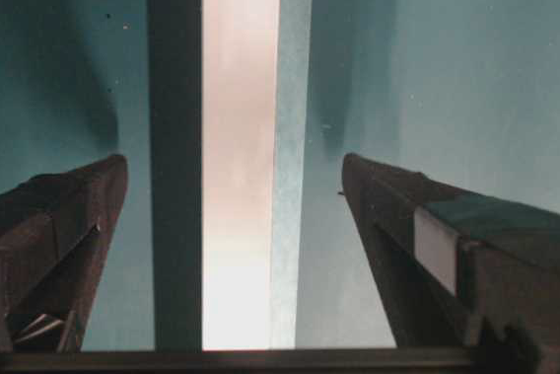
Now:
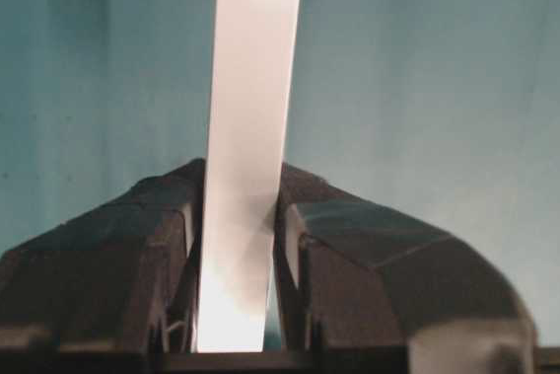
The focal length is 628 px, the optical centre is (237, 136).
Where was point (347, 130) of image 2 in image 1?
hidden
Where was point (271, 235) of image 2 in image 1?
moved
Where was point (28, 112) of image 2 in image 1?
out of view
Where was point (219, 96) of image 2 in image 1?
moved
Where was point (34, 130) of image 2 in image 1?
out of view
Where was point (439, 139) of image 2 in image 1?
out of view
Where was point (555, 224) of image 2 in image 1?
out of view
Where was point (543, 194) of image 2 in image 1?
out of view
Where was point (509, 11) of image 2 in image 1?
out of view
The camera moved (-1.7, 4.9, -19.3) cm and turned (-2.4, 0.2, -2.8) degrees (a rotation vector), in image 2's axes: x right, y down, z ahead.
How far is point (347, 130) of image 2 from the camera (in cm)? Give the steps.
Match in image 1: hidden, so can't triangulate
Depth ≈ 38.1 cm
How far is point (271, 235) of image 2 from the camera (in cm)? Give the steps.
Match in image 1: it moved, so can't triangulate
Depth ≈ 13.1 cm
